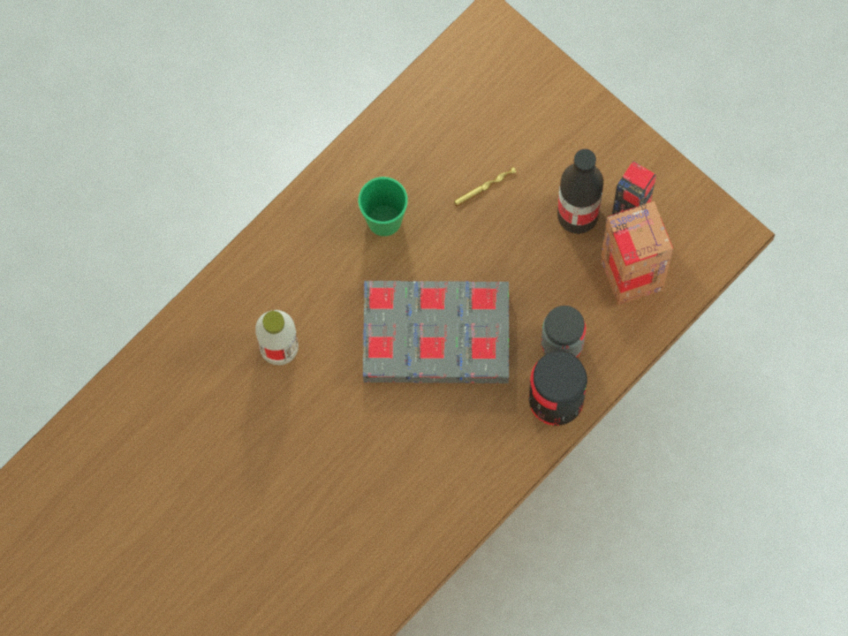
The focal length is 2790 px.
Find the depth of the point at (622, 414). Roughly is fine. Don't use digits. four hundred fifty-five centimetres
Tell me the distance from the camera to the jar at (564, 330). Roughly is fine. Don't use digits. three hundred eighty-five centimetres
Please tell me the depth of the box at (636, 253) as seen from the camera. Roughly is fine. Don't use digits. three hundred seventy-eight centimetres
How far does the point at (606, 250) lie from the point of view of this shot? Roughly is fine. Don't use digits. three hundred ninety centimetres
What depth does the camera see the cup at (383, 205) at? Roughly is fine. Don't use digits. four hundred centimetres
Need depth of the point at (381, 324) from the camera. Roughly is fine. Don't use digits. three hundred ninety-two centimetres
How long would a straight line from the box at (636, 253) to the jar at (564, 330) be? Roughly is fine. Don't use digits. sixteen centimetres
